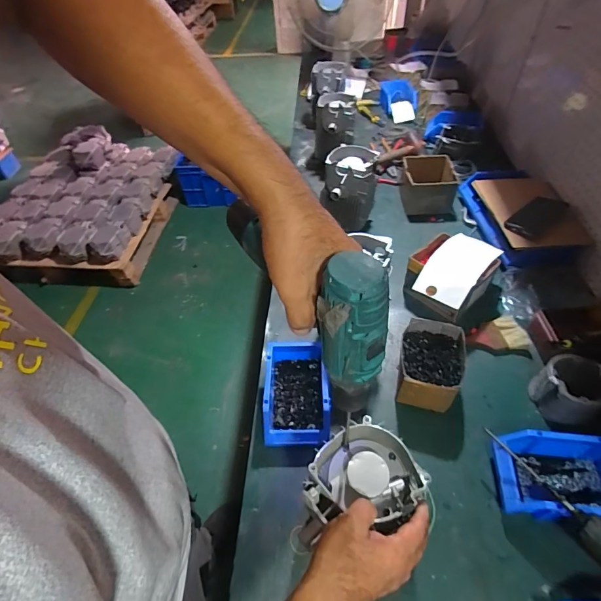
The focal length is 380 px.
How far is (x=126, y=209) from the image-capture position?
78.85 inches

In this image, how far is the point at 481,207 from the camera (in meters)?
1.038

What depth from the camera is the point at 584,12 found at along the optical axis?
1013mm

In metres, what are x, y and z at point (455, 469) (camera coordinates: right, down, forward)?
(0.265, 0.289, 0.642)

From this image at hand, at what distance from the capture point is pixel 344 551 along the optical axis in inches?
13.88

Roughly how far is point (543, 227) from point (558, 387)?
40.6cm

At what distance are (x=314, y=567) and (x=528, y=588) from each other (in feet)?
1.305

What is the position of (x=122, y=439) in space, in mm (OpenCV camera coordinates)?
(-135, 106, 285)

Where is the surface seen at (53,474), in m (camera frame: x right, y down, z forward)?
(-0.137, 0.096, 0.208)

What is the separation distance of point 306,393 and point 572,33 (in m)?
1.258

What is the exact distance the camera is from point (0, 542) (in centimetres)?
15.3

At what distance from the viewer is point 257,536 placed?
1.927ft

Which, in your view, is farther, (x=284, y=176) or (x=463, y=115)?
(x=463, y=115)

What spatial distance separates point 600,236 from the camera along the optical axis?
0.828 meters

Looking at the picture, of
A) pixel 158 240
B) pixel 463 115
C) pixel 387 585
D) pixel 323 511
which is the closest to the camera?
pixel 387 585

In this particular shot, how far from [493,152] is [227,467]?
4.506 ft

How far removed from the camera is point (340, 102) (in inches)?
44.94

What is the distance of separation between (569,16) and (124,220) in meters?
1.963

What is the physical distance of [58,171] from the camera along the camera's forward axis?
2292 millimetres

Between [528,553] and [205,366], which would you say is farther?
[205,366]

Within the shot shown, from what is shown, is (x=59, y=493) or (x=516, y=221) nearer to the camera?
(x=59, y=493)

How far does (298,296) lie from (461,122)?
1.276 metres

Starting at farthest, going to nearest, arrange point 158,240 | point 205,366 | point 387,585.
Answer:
point 158,240 > point 205,366 > point 387,585
